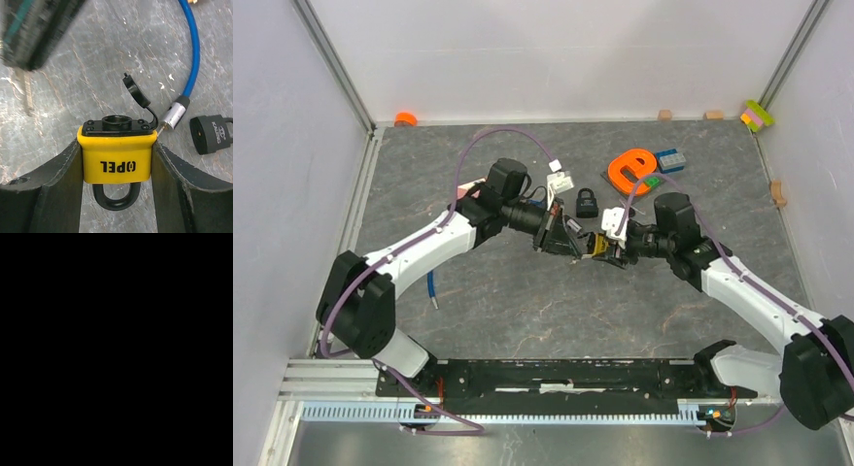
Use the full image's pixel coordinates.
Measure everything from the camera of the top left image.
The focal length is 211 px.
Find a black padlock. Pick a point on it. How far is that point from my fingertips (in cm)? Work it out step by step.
Where the fingertips would meet: pixel (118, 140), depth ≈ 15.0 cm
Black padlock: pixel (213, 131), depth ≈ 30.6 cm
Ahead = object depth − fingertip depth = 30.6 − 15.0 = 15.6 cm
Right of the fingertips ≈ 13.7 cm
Down from the fingertips ≈ 0.5 cm
Straight-line distance = √(ahead² + right² + down²) = √(15.6² + 13.7² + 0.5²) = 20.8 cm
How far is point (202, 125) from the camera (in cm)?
30.2
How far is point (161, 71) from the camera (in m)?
0.342
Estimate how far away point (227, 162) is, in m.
0.331
